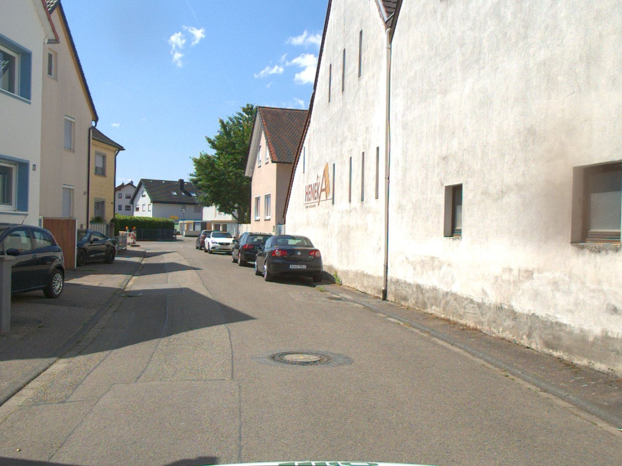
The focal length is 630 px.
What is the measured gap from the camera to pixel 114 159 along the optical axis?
42.9 m

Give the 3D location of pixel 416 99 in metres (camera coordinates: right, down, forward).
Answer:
(2.18, -2.64, 13.03)

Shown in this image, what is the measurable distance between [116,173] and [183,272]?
23.5 meters

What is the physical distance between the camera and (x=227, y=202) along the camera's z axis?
51935 millimetres

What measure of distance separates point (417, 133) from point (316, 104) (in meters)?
10.2

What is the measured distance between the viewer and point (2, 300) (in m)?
8.68

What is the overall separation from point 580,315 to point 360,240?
30.9 ft

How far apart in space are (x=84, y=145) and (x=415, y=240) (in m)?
21.1

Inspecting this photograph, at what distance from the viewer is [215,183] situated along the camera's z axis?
50740 millimetres

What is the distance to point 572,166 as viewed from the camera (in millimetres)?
8060

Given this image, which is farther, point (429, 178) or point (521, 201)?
point (429, 178)

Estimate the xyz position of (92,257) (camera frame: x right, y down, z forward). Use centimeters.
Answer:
(-861, 93, 2452)

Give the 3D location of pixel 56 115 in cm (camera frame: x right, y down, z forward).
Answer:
(-1086, -478, 2656)

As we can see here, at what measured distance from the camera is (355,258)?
17.5 m

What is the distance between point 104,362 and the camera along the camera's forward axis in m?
7.49

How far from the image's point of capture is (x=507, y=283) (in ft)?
31.0

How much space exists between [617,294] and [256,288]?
10.5m

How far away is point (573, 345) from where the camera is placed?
789 cm

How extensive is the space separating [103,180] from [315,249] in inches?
1026

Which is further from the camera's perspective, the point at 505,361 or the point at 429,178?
the point at 429,178

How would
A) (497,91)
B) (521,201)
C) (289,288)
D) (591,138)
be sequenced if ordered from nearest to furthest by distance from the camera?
1. (591,138)
2. (521,201)
3. (497,91)
4. (289,288)

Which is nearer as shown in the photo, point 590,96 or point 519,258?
point 590,96

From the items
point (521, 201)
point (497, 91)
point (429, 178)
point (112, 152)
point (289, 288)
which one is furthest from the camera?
point (112, 152)
